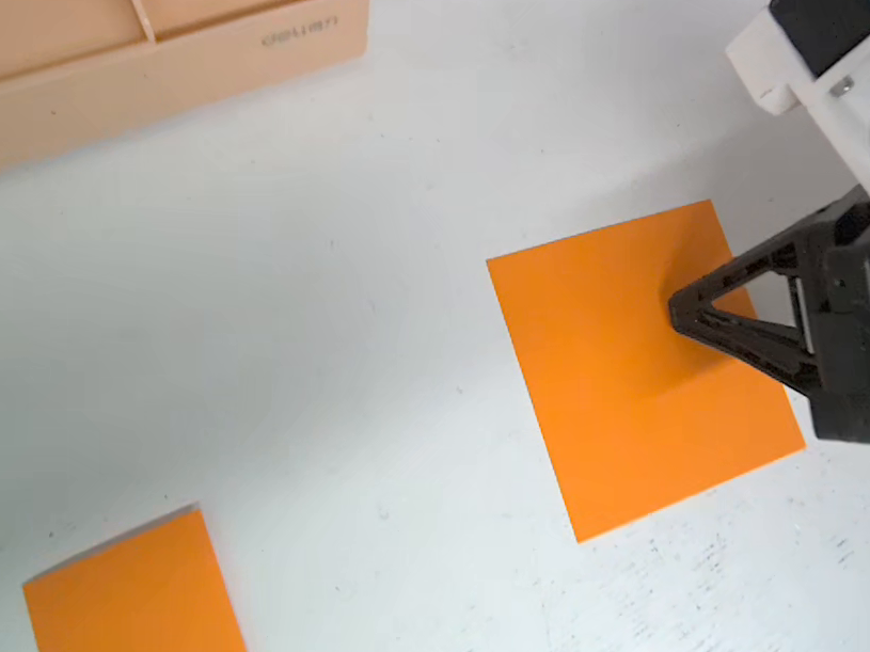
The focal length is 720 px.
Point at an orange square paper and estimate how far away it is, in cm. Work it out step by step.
Location: (663, 416)
Edges: (603, 230), (691, 495)
Size in the image = √((691 − 603)² + (495 − 230)²) = 279 px
Real size ≈ 11.7 cm
Depth = focal length × real size / size in the image = 720 × 11.7 / 279 = 30.2 cm
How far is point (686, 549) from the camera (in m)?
0.30
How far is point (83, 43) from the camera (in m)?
0.26
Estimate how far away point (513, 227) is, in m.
0.32
